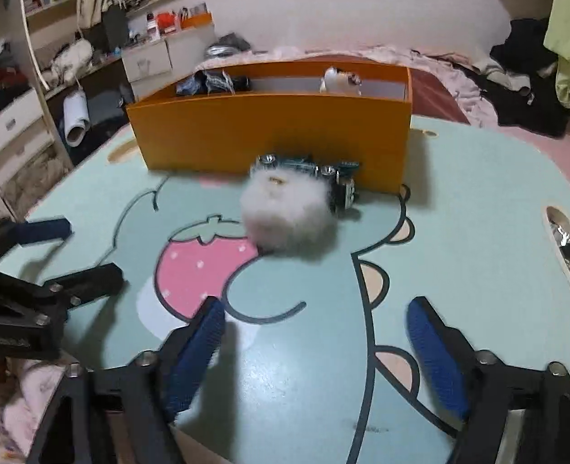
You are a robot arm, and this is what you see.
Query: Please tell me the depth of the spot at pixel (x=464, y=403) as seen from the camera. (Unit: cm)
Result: I'd estimate 5.4 cm.
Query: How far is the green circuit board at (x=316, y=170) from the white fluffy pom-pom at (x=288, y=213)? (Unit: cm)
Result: Roughly 3.7 cm in a straight line.
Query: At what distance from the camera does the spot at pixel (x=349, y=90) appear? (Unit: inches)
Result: Somewhere near 7.6 in.
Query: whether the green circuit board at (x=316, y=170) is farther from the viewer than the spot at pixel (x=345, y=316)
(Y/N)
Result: Y
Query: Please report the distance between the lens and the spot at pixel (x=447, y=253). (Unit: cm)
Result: Approximately 13.8 cm.
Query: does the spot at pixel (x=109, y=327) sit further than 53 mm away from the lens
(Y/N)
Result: Y
